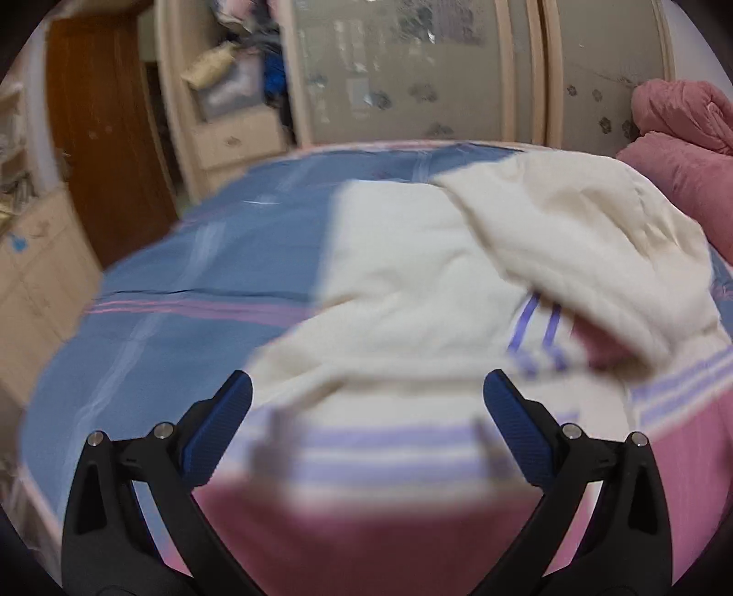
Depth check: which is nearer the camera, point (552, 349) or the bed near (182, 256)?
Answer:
point (552, 349)
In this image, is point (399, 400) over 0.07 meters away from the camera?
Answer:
yes
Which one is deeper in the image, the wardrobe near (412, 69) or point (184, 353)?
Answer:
the wardrobe near (412, 69)
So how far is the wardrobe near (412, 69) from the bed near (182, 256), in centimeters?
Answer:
96.5 centimeters
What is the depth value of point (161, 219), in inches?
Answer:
67.2 inches
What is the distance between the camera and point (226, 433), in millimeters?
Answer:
82 millimeters
